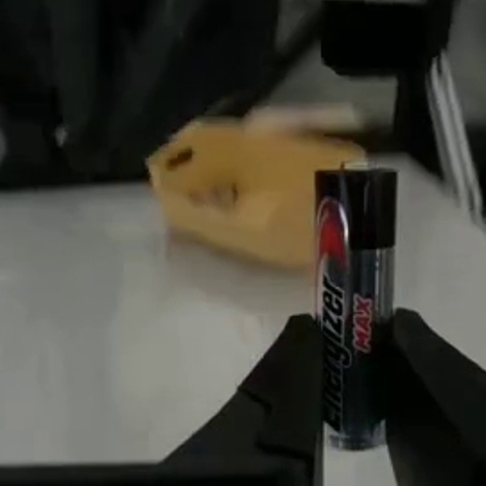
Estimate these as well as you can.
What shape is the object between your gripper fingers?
A cylinder
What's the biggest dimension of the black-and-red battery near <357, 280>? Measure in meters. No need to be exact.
0.05 m
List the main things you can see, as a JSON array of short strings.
["Energizer MAX battery", "black gripper fingers", "yellow-orange container", "pale surface"]
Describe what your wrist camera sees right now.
An Energizer MAX battery stands upright between the dark fingers of the gripper, in sharp focus. Behind it, a blurry yellow-orange container sits on a pale surface. The far background is mostly dark, with some black shapes along the top.
